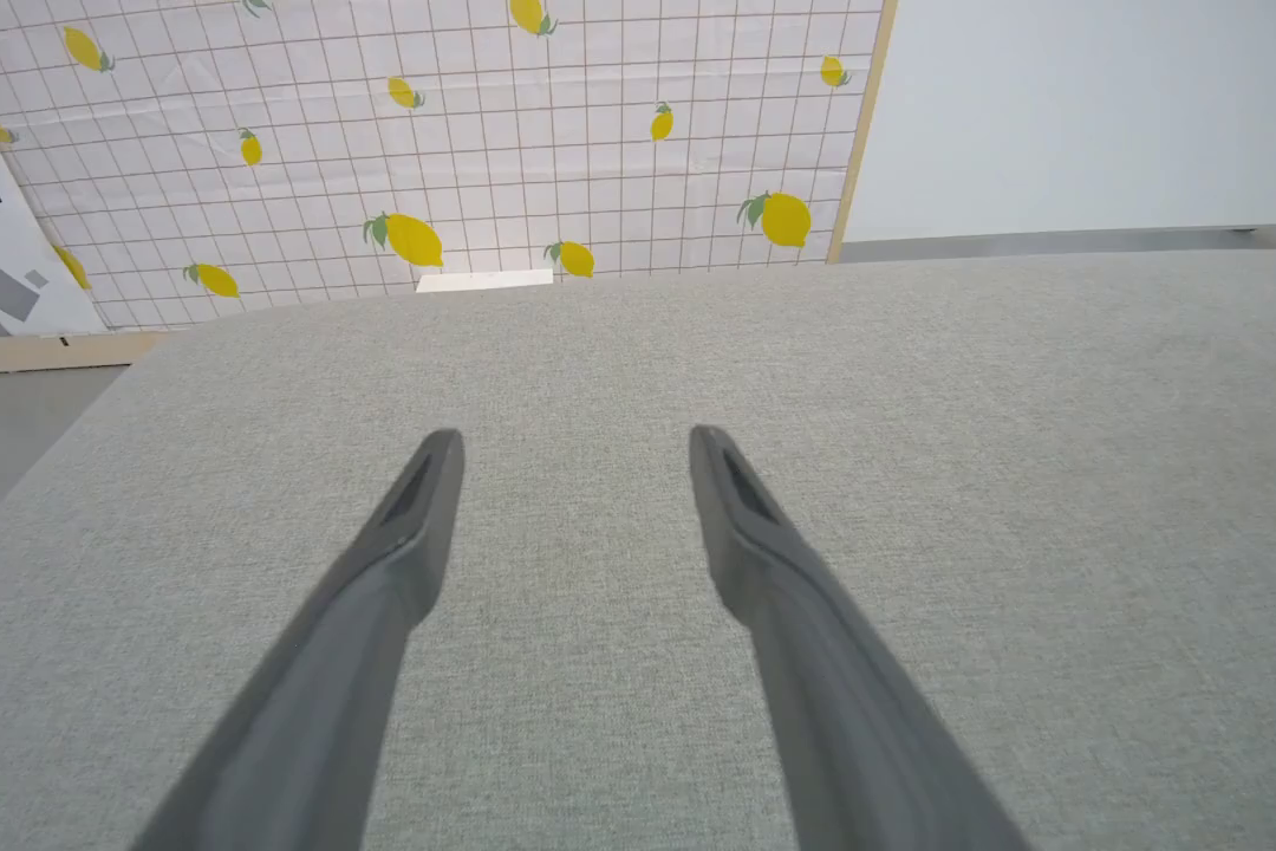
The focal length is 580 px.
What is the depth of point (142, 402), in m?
0.357
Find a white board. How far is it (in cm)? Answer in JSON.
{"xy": [1088, 114], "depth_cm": 97.7}
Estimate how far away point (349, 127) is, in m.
0.803
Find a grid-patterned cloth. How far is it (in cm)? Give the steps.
Pixel: (526, 163)
Endpoints: (10, 163), (847, 163)
Size in the image = 847 - 10 = 837 px
True size ~ 124.4 cm
Distance = focal length * true size / size in the image = 580 * 124.4 / 837 = 86.2 cm
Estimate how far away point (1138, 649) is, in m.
0.185
